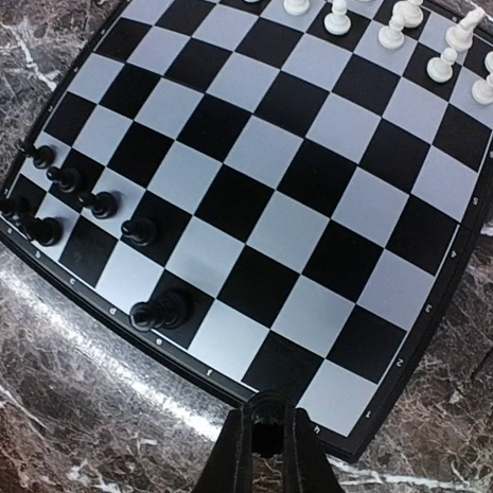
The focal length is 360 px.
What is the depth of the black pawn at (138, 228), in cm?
18.7
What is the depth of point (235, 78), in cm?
19.4
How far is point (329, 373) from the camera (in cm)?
17.4
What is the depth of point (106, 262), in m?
0.188
